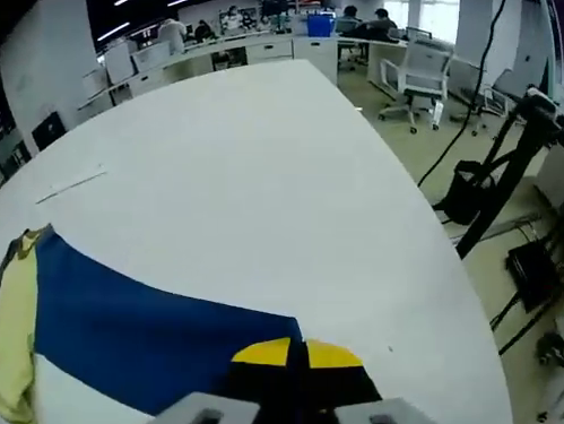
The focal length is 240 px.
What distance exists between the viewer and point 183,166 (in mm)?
309

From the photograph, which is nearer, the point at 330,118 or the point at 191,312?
the point at 191,312

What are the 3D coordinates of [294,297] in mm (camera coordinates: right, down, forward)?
(9, 62, 165)

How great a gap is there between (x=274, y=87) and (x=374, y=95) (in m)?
2.66

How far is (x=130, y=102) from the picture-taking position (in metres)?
0.76

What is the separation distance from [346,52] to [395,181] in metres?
5.22

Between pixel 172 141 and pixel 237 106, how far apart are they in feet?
0.51

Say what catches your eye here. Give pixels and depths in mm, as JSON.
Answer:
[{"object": "white table", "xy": [248, 155], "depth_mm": 306}]

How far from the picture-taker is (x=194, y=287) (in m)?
0.18

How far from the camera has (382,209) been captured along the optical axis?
216 mm

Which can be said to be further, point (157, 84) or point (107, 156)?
point (157, 84)

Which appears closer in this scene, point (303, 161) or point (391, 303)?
point (391, 303)

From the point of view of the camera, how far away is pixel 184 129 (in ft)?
1.33

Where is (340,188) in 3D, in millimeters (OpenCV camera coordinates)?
(61, -25, 243)

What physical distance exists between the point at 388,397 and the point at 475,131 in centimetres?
299.2

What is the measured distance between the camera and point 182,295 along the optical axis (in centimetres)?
17.1

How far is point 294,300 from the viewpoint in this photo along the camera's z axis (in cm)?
16.4

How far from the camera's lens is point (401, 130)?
75.59 inches
